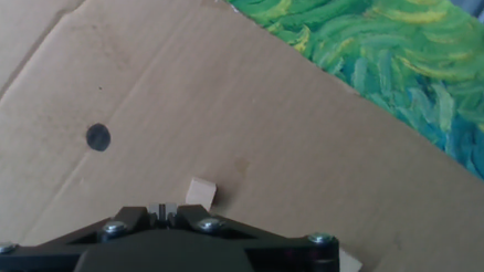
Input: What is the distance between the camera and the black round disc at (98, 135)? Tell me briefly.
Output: It's about 0.422 m away.
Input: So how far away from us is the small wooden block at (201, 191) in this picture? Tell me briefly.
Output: It's roughly 0.397 m from the lens.
